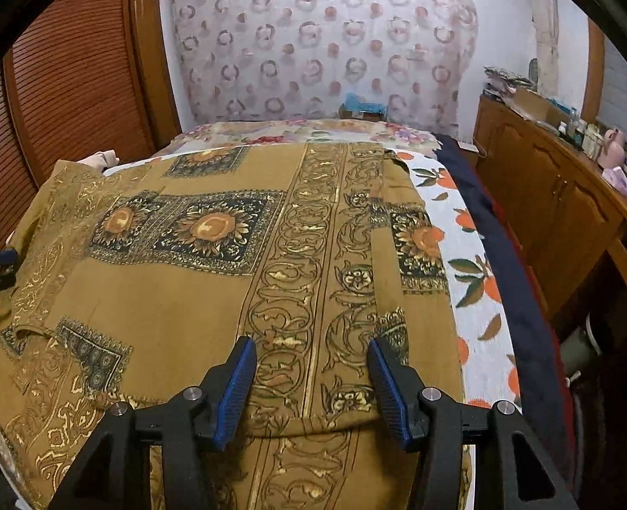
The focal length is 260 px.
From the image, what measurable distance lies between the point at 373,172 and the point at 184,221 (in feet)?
0.579

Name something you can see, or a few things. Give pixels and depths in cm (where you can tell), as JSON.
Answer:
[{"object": "wooden cabinet", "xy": [561, 199]}, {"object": "wooden slatted door", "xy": [70, 88]}, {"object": "navy cover", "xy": [523, 293], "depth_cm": 46.3}]

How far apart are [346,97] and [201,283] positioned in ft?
6.643

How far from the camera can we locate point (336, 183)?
0.762 feet

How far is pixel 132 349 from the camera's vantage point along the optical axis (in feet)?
0.411

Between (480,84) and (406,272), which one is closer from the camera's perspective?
(406,272)

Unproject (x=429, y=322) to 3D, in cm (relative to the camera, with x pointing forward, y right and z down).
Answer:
(13.7, 6.6, 3.7)

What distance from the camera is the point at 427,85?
59.71 inches

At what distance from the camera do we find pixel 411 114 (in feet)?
5.579

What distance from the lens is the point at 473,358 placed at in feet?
0.415

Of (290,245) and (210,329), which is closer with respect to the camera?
(210,329)

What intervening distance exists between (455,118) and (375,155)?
6.392ft

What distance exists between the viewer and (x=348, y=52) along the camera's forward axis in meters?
1.500

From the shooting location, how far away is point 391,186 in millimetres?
234

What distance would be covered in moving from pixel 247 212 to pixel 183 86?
2394 millimetres

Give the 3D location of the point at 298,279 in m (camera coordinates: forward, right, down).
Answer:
(0.157, -0.009, 0.015)

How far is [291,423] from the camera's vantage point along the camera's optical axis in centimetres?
9.9

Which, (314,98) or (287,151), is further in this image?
(314,98)
